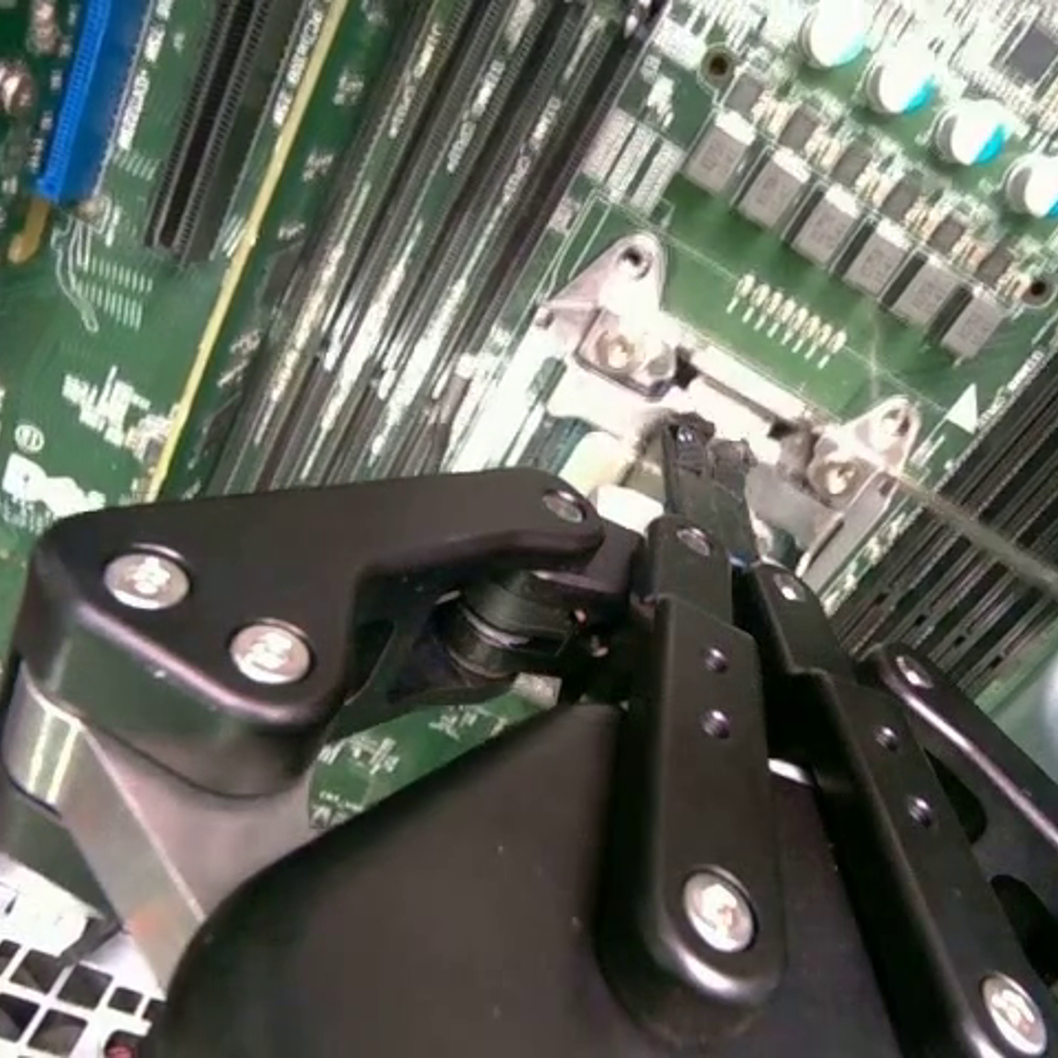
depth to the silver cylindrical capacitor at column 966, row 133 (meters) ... 0.13
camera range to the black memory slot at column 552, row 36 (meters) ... 0.13
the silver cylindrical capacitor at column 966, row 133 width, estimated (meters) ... 0.01
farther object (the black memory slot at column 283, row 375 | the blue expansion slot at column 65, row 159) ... black memory slot
